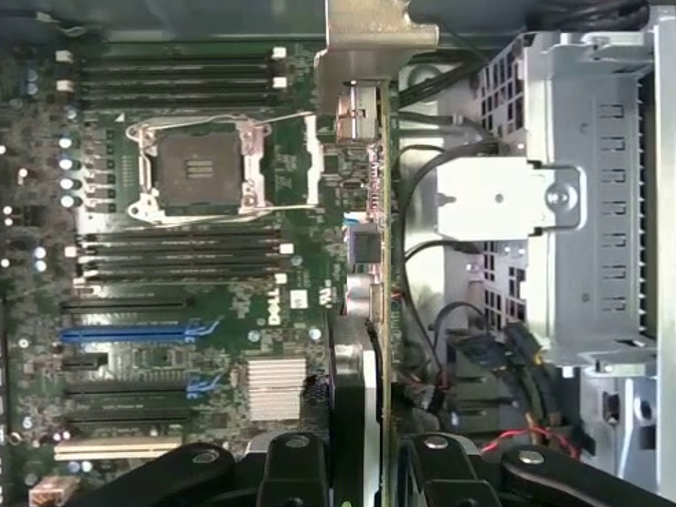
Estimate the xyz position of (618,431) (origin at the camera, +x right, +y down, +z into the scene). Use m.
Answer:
(0.158, 0.101, 0.307)

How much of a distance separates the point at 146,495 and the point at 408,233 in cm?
32.9

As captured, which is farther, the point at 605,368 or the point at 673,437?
the point at 605,368

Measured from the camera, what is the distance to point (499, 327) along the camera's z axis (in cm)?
37.5

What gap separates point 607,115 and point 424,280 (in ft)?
0.55

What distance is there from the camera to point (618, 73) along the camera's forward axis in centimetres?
30.8

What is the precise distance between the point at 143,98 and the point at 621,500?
0.38 m

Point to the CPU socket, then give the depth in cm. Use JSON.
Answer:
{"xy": [201, 170], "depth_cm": 38.3}

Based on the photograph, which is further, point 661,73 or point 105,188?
point 105,188

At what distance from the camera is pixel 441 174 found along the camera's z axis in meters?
0.31

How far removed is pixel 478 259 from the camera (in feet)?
1.34

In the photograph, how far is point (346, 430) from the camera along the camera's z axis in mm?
130

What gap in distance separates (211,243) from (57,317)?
0.12 meters

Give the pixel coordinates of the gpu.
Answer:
(371, 218)

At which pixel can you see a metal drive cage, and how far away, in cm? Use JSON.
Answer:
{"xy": [584, 205], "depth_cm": 31.7}

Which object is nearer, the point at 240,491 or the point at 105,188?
the point at 240,491

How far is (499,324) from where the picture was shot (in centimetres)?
37.4

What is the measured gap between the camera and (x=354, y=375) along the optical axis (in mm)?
132

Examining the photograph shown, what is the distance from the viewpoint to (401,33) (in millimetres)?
123

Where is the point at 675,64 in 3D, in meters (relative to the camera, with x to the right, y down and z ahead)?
(0.157, -0.088, 0.248)

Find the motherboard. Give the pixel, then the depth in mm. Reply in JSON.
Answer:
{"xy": [172, 288], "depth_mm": 388}
